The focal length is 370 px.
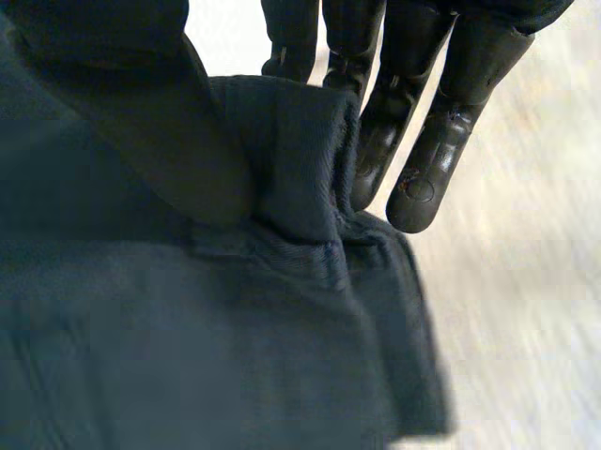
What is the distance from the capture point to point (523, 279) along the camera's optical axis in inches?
21.96

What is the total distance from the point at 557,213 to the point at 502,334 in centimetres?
20.8

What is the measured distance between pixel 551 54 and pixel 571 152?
0.661 ft

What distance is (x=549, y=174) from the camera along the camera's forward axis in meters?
0.592

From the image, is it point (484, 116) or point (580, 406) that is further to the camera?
point (484, 116)

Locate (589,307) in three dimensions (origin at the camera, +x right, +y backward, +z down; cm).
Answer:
(41.0, -51.4, 12.1)

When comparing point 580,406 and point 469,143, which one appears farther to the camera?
point 469,143

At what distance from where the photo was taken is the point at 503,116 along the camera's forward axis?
65.5cm

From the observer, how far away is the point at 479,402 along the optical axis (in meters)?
0.528

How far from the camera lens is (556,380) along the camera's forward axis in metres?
0.502

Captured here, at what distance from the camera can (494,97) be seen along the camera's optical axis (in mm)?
674

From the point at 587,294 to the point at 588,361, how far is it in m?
0.091

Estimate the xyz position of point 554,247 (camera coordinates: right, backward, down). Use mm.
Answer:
(390, -556, 38)

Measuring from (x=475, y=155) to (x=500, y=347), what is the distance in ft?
1.062

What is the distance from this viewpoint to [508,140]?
637mm

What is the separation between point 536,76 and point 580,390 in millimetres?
516

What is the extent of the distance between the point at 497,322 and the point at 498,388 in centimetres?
9.3

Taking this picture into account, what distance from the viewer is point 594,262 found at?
0.529 m

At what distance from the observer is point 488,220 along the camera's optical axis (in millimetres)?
607

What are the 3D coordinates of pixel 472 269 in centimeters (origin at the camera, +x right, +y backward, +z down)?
(28.2, -59.1, 7.6)
